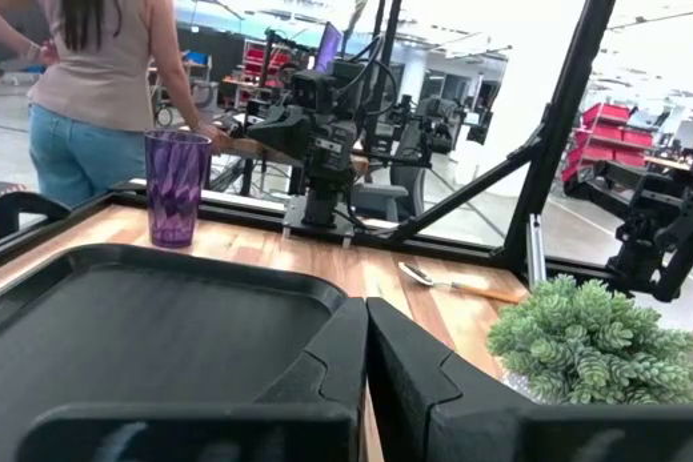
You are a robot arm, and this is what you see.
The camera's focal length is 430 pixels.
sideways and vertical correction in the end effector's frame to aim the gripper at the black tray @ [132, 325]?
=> left by 21.0 cm / down by 17.1 cm
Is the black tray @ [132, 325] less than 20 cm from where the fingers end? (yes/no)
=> no
